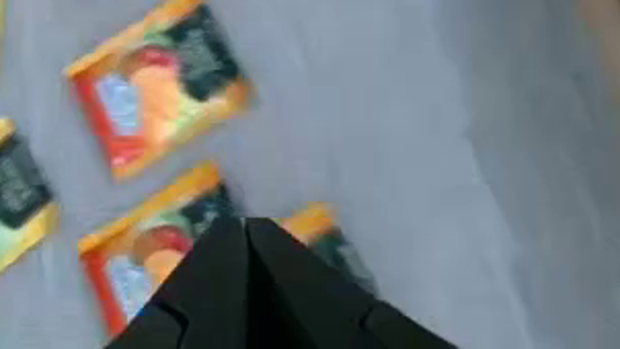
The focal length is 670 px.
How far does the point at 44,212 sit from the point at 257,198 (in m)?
0.102

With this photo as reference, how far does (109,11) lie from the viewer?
0.316 m

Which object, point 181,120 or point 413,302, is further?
point 181,120

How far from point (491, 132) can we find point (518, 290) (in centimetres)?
6.1

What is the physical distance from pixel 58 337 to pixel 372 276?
0.455ft

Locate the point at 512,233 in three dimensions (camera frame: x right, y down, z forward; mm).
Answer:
(74, 21, 269)

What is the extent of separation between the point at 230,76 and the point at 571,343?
168mm

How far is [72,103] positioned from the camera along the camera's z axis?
308 millimetres

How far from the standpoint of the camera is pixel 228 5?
0.307 metres

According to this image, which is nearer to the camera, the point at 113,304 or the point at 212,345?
the point at 212,345

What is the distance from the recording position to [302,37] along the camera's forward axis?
0.298 metres

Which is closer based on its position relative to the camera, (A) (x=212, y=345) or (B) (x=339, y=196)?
(A) (x=212, y=345)

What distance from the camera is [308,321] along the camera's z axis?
7.2cm

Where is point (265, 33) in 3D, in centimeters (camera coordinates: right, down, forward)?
(-2.1, -6.4, 30.1)

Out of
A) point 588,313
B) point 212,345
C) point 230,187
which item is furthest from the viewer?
point 230,187

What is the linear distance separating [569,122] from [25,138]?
23.9cm

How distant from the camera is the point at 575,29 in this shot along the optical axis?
0.282 m

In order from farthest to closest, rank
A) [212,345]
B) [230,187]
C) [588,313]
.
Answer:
[230,187]
[588,313]
[212,345]

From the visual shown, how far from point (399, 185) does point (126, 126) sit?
125 millimetres

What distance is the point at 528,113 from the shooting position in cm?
27.7

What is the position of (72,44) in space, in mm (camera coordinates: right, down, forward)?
(-118, -65, 315)

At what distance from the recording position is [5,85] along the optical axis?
0.316 meters

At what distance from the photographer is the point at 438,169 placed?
0.277 metres
